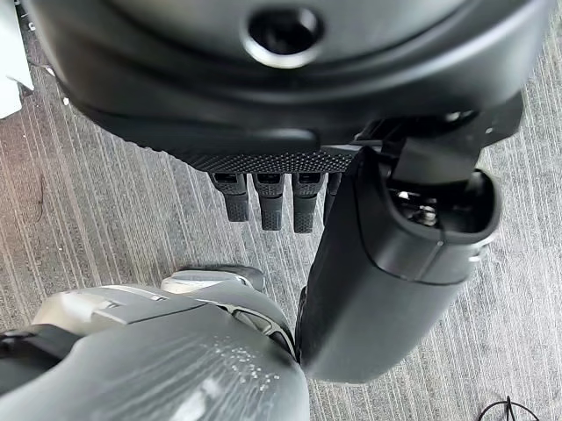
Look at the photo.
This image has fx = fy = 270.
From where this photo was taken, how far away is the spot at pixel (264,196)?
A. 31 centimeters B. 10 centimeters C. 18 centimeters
C.
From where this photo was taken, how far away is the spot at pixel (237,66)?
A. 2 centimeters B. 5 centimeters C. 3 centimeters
B.
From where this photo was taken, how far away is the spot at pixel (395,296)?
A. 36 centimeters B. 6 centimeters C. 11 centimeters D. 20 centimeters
B.
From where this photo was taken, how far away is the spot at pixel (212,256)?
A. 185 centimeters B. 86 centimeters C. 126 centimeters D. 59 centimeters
D.
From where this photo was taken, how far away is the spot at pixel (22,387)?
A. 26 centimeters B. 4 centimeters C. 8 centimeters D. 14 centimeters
C.
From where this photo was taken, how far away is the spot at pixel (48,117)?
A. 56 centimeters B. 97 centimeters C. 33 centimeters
A.
